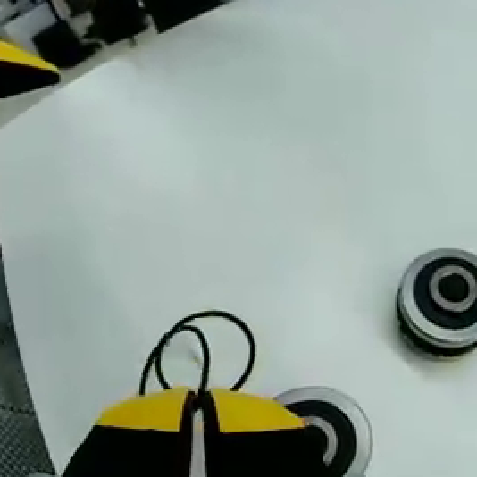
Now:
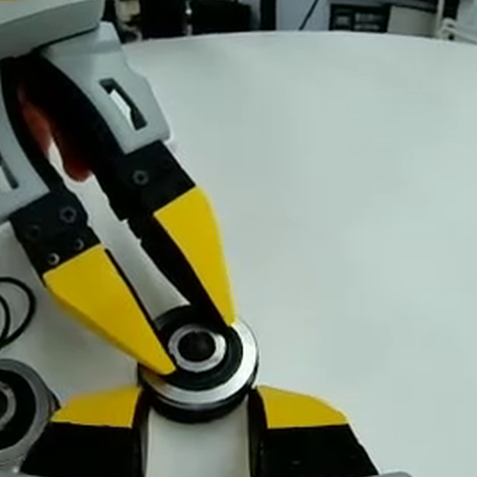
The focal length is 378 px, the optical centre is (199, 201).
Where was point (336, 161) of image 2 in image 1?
[416, 88]
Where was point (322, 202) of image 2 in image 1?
[431, 129]
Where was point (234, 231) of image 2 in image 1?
[383, 180]
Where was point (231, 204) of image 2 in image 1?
[363, 157]
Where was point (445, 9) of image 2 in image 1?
out of view
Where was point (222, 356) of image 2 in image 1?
[472, 284]
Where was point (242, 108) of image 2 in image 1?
[298, 67]
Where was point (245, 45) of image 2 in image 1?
[248, 10]
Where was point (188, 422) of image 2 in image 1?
[459, 357]
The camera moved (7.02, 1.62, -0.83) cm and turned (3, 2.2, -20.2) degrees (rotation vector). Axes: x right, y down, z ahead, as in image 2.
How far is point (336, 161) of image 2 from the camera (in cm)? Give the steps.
Match in image 1: (416, 88)
Lens distortion: too large to triangulate
Estimated depth ≈ 25.6 cm
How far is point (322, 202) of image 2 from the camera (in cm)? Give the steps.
Match in image 1: (431, 129)
Lens distortion: too large to triangulate
Estimated depth ≈ 21.9 cm
